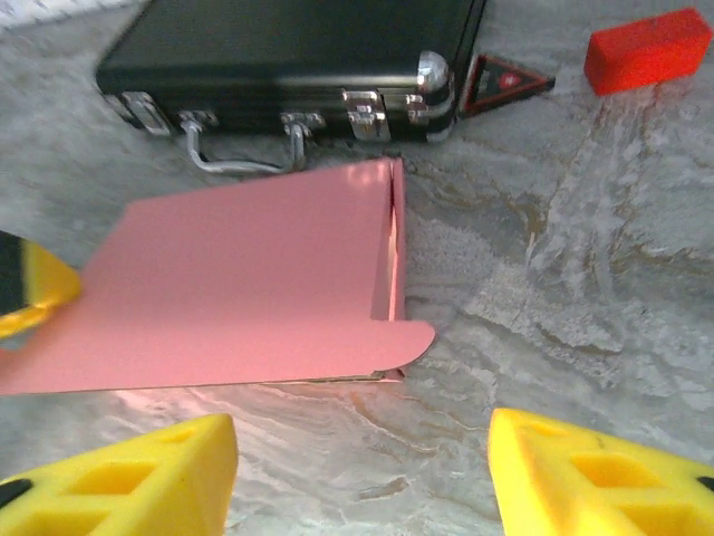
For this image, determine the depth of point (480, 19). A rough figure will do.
0.34 meters
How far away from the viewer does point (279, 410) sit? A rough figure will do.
0.24 meters
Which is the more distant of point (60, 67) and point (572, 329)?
point (60, 67)
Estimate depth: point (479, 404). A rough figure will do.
0.22 meters
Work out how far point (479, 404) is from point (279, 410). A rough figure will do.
0.11 meters
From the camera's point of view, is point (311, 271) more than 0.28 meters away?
nope
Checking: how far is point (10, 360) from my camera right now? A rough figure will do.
0.22 meters
